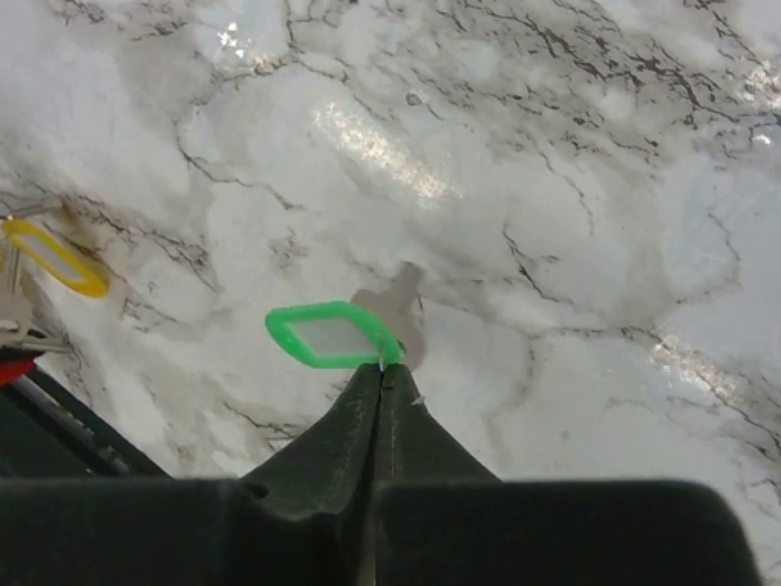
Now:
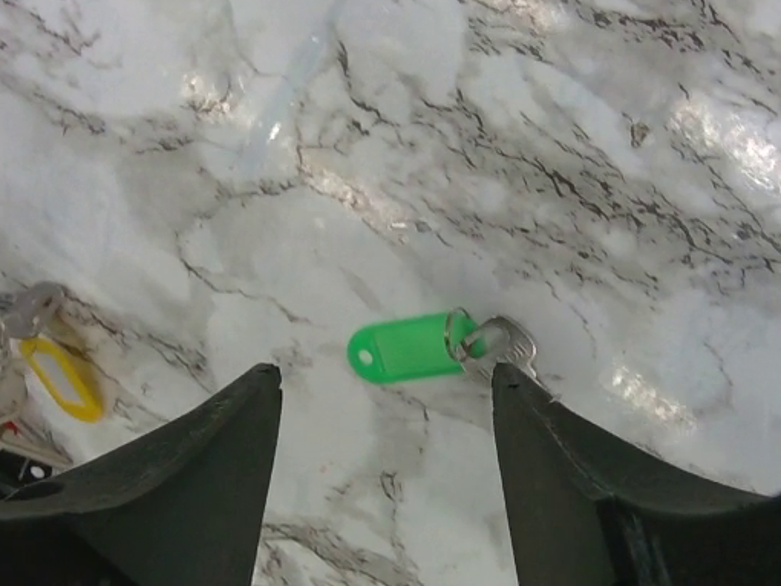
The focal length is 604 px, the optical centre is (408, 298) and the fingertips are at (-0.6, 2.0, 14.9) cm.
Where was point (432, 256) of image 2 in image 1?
[423, 131]
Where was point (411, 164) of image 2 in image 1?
[400, 32]
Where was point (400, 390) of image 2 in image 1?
[394, 278]
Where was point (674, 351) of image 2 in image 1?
[676, 224]
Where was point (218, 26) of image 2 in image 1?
out of view
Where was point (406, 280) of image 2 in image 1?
[398, 159]
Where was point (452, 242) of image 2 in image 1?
[443, 115]
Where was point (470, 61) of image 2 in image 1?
out of view
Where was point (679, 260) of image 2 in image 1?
[681, 121]
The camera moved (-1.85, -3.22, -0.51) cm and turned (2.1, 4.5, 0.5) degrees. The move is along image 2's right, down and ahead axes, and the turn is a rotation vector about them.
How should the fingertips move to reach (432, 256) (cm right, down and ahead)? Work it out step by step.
In image 1: (423, 131)
Lens distortion: small
Corrected for the turn = (423, 131) rotated by (-2.1, -4.5, -0.5) degrees = (374, 155)
Parallax in y = 155 - 256 = -101 px
Pixels from centre = 155 - 298 = -143 px
Depth = (focal length * move down - pixels from centre * move ahead) / parallax = (604 * (-3.22) - (-143) * (-0.51)) / (-101) = (-1944.88 - 72.93) / (-101) = -2017.81 / (-101) = 20.0 cm
Right of the camera = (x - centre x) * depth / focal length = (432 - 408) * 20.0 / 604 = 0.8 cm
Down from the camera = (y - centre y) * depth / focal length = (256 - 298) * 20.0 / 604 = -1.4 cm
From the fingertips = (right, down, depth) - fingertips = (0.8, -1.4, 20.0) - (-0.6, 2.0, 14.9) = (1.4, -3.4, 5.1) cm
Between the fingers? no
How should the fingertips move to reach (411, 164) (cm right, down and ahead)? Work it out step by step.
In image 1: (400, 32)
Lens distortion: small
Corrected for the turn = (400, 32) rotated by (-2.1, -4.5, -0.5) degrees = (351, 57)
Parallax in y = 57 - 164 = -107 px
Pixels from centre = 57 - 298 = -241 px
Depth = (focal length * move down - pixels from centre * move ahead) / parallax = (604 * (-3.22) - (-241) * (-0.51)) / (-107) = (-1944.88 - 122.91) / (-107) = -2067.79 / (-107) = 19.3 cm
Right of the camera = (x - centre x) * depth / focal length = (411 - 408) * 19.3 / 604 = 0.1 cm
Down from the camera = (y - centre y) * depth / focal length = (164 - 298) * 19.3 / 604 = -4.3 cm
From the fingertips = (right, down, depth) - fingertips = (0.1, -4.3, 19.3) - (-0.6, 2.0, 14.9) = (0.7, -6.3, 4.4) cm
Between the fingers? no
